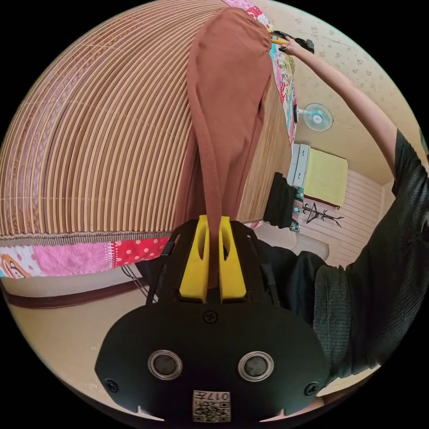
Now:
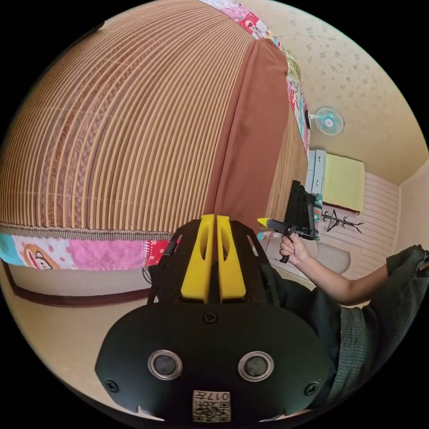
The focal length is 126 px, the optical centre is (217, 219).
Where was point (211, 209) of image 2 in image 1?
[183, 203]
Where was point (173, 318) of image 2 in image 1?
on the gripper
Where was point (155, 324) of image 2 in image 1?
on the gripper
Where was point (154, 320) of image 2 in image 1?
on the gripper
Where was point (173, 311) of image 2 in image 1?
on the gripper
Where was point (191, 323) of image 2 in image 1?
on the gripper
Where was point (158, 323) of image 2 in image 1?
on the gripper
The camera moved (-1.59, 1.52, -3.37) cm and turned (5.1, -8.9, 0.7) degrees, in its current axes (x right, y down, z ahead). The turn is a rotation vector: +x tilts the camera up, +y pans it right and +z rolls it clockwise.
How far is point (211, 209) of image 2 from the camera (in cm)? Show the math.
In image 1: (183, 203)
Lens distortion: small
With the camera's turn undone = (183, 203) rotated by (-5.1, 8.9, -0.7) degrees = (203, 215)
Shift in x = 203 - 211 = -8 px, too small to triangulate
Depth ≈ 30.1 cm
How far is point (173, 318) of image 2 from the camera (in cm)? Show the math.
In image 1: it moves with the camera, so can't triangulate
Depth ≈ 4.4 cm
